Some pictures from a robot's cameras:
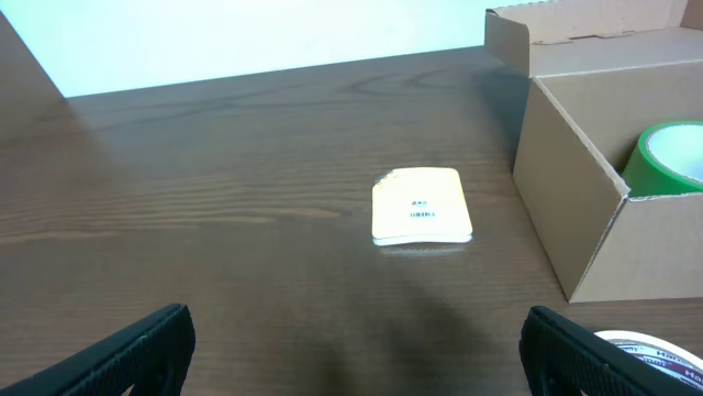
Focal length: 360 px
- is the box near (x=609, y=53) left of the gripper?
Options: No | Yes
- No
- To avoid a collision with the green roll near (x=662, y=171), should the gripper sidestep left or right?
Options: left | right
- left
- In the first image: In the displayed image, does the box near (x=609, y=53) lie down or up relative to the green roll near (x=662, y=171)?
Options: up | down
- up
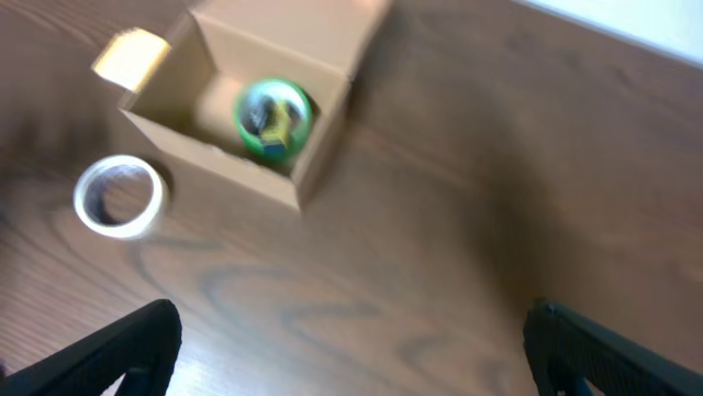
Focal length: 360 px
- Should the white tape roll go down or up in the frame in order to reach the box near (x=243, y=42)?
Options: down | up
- up
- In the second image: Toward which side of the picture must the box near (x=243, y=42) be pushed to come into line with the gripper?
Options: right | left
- right
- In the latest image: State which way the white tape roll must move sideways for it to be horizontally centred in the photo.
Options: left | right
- right
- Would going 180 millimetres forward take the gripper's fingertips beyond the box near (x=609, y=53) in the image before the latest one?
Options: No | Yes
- No
